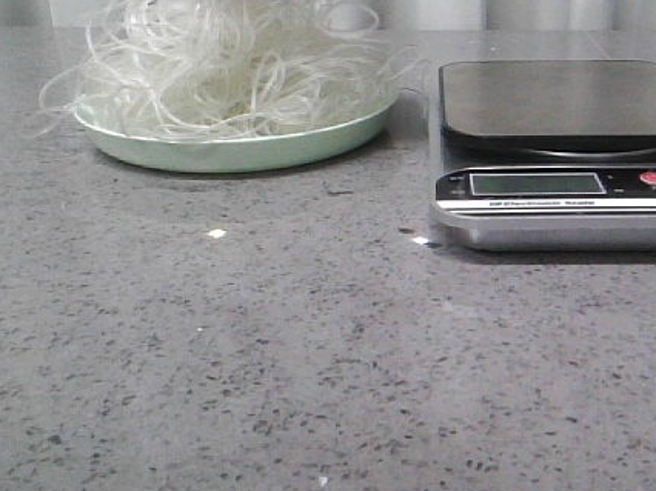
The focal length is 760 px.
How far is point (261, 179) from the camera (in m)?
0.380
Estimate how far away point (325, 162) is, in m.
0.395
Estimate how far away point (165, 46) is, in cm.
38.8
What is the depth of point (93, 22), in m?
0.766
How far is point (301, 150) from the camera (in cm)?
38.1
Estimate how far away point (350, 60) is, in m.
0.393
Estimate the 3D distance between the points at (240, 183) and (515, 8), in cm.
53.8
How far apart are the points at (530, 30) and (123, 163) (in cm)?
54.6
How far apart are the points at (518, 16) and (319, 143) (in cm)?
51.0
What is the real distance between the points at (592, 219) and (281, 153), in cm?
16.8
